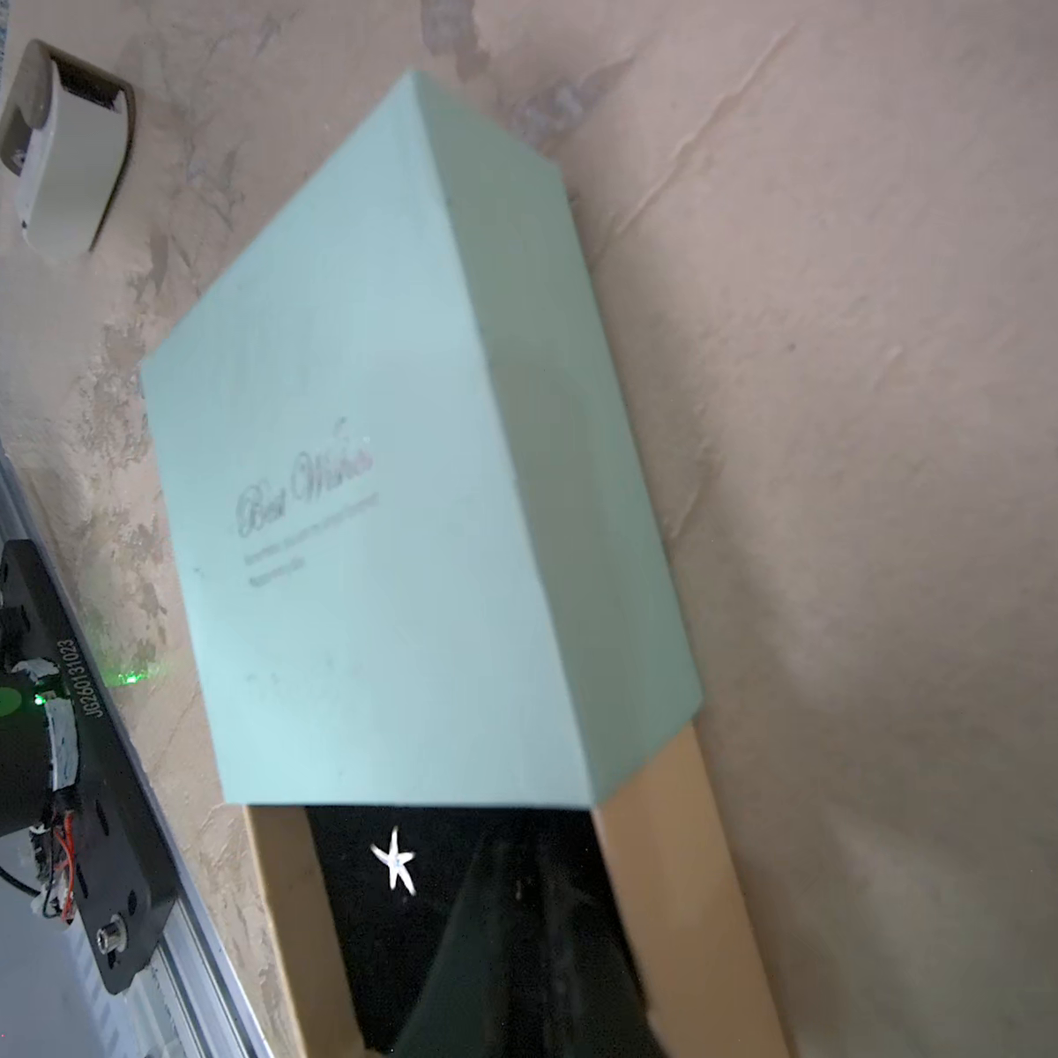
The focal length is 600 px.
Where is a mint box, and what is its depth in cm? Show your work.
Location: (433, 600)
Edges: (337, 150), (475, 804)
Size in pixels = √((475 - 337)² + (804 - 150)²) = 668 px
Real size ≈ 9.1 cm
Depth = focal length × real size / size in pixels = 600 × 9.1 / 668 = 8.2 cm
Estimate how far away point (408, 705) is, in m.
0.086
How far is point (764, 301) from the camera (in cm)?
9.1
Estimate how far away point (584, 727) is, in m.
0.072
